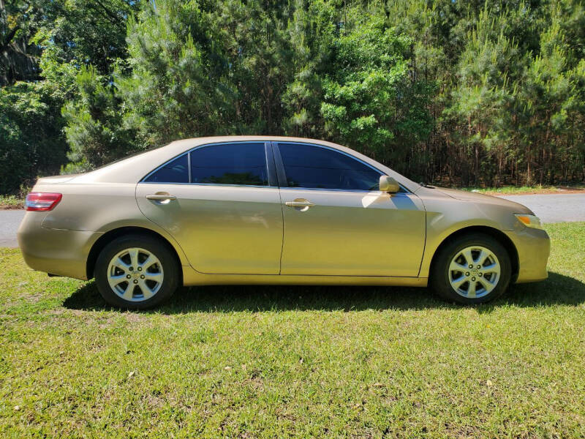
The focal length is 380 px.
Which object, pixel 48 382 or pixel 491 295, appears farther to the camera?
pixel 491 295

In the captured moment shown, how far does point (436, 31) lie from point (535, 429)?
1955 centimetres

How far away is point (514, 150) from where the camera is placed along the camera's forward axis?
56.5ft

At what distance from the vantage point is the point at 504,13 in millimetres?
17250

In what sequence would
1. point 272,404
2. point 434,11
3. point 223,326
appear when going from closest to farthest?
point 272,404
point 223,326
point 434,11

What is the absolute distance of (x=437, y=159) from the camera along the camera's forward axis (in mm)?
19062

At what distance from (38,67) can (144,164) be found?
2000cm

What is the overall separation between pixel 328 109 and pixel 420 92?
17.5 feet

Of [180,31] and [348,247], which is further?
[180,31]

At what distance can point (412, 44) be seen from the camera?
17656 millimetres

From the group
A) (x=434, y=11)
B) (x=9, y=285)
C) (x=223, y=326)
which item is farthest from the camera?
(x=434, y=11)

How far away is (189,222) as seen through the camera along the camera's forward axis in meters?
3.57

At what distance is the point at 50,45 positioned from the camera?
15.8 m

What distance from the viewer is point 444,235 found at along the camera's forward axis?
3748 mm

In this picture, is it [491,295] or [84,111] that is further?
[84,111]

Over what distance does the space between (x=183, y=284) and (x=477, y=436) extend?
8.85ft

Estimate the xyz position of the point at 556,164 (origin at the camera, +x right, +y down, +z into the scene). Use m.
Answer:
(12.71, -2.62, 18.42)

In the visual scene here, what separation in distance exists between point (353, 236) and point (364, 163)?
0.77 meters

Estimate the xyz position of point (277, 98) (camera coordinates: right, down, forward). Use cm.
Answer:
(-60, -481, 1524)

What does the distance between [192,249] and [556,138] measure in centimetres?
1906

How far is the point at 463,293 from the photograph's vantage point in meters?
3.86

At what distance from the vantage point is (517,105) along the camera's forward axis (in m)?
15.9

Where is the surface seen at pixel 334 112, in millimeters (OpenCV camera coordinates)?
(1510, -3847, 13758)
